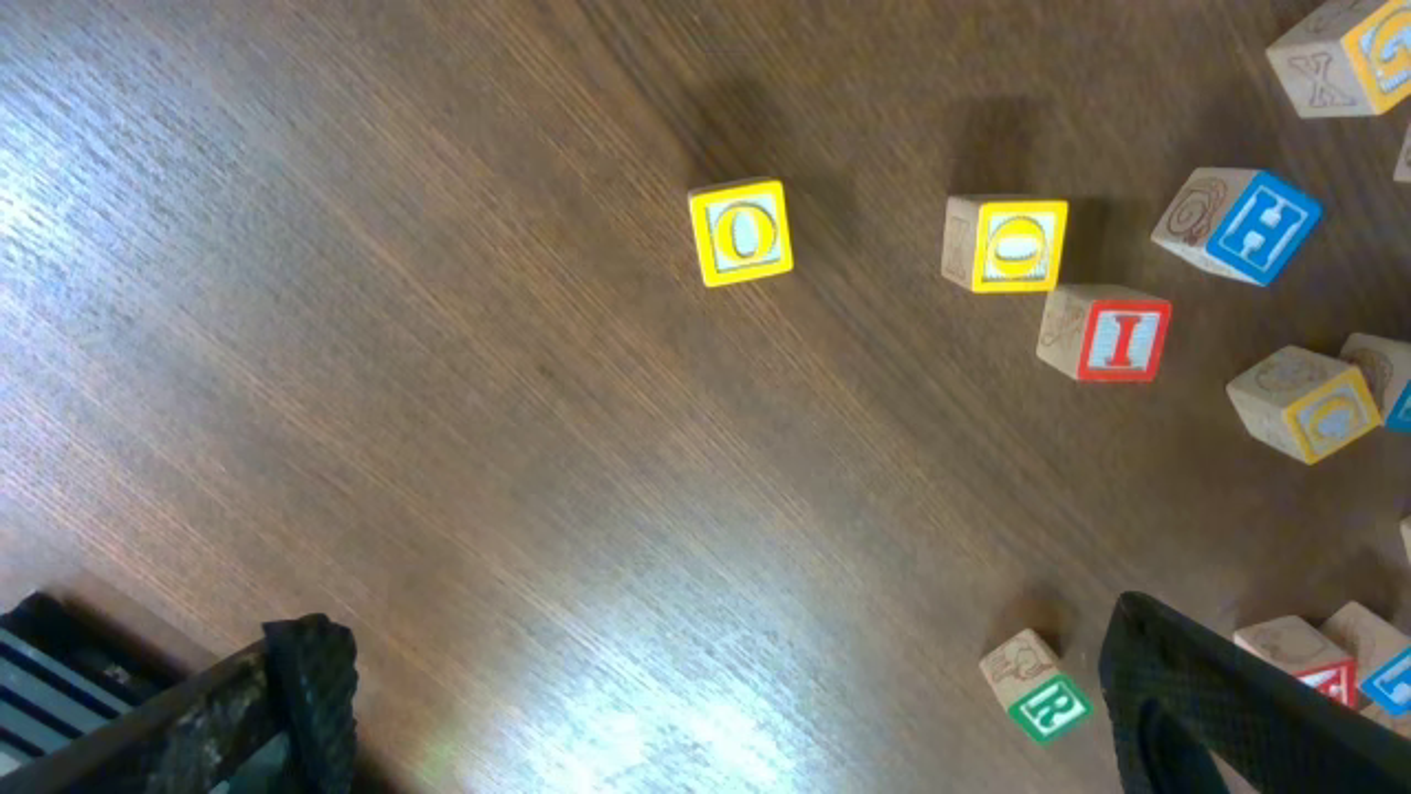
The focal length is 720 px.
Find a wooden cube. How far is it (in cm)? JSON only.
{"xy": [1301, 398], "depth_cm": 26.6}
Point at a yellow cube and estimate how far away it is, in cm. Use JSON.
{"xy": [737, 210], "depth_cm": 23.2}
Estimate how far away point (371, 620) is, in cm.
31.7
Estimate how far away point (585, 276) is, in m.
0.27
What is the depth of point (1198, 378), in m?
0.29
